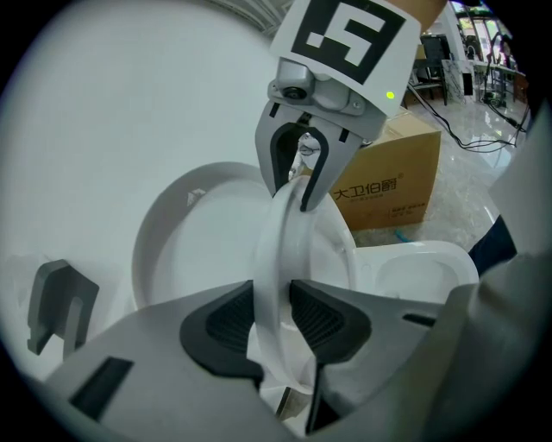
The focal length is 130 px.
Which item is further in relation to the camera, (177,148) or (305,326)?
(177,148)

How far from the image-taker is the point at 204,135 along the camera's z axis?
0.35 meters

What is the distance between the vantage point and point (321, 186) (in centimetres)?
12.5

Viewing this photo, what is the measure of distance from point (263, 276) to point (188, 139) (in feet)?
1.40

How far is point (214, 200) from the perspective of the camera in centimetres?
18.3

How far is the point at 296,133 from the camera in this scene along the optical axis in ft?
0.42

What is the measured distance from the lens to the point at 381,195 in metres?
0.58

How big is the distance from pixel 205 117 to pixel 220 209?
1.327 feet

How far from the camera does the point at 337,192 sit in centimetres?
67.0

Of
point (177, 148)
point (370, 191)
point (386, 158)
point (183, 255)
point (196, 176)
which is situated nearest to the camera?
point (183, 255)

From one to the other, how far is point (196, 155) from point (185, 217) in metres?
0.28

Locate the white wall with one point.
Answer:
[130,96]

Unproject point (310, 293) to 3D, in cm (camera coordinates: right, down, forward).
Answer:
(2.2, 4.5, 7.1)

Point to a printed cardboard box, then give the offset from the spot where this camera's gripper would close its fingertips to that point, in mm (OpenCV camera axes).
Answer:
(388, 186), offset (577, -227, 416)

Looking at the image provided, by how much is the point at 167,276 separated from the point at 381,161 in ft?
2.48

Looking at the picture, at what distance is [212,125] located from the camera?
37.1 centimetres

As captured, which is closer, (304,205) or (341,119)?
(341,119)

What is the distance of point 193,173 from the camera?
146 millimetres

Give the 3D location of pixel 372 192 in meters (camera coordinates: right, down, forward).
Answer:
(0.526, -0.150, 0.591)

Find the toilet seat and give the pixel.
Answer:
[284,251]
